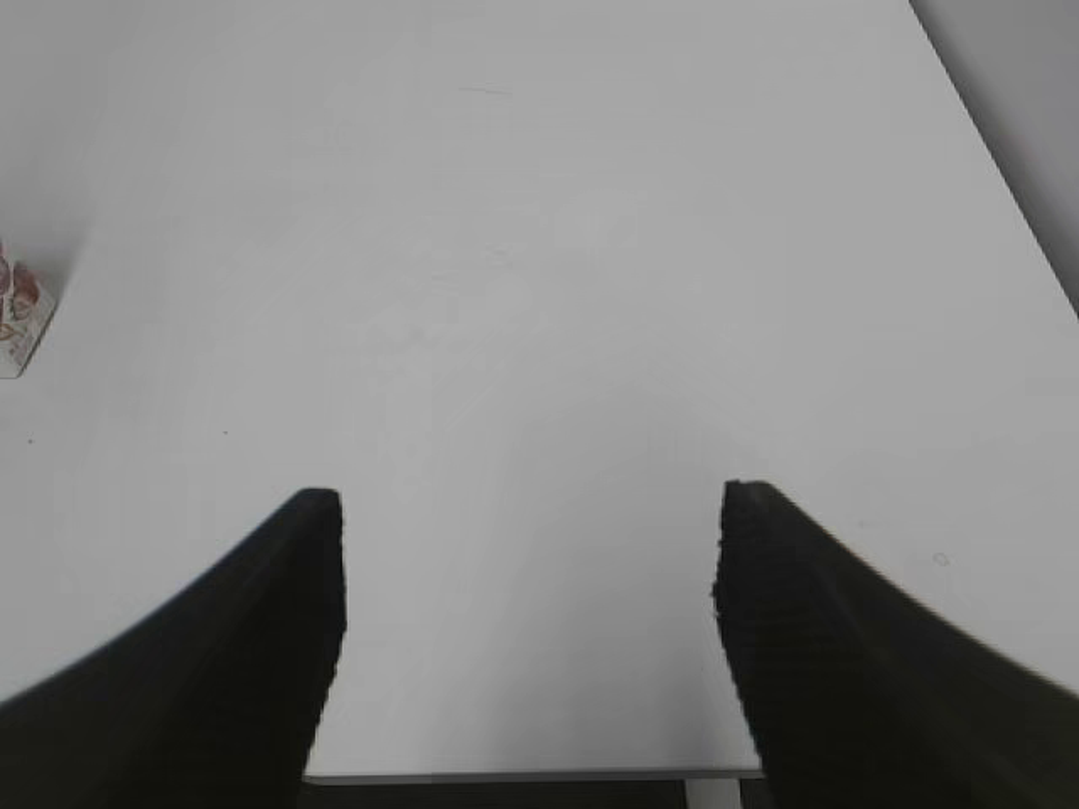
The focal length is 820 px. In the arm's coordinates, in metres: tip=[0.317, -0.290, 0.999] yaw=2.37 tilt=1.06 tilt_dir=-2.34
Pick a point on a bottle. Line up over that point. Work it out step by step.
Bottle: pixel (19, 316)
Where the gripper would land: below the picture
Gap right in the picture ≈ -0.257 m
Gap up in the picture ≈ 0.228 m
Picture right, in the arm's axes = (cos(yaw), sin(yaw)) = (cos(2.37), sin(2.37)) = (-0.717, 0.697)
Picture up, in the arm's axes = (-sin(yaw), cos(yaw)) = (-0.697, -0.717)
Move = gap right × picture right + gap up × picture up = -0.257 × (-0.717, 0.697) + 0.228 × (-0.697, -0.717) = (0.025, -0.343) m
New position = tip + move = (0.317, -0.290) + (0.025, -0.343) = (0.342, -0.633) m
Distance to move = √(0.025² + (-0.343)²) = 0.344 m
Already lined up (within 0.02 m)? 0.344 ≥ 0.02, so no
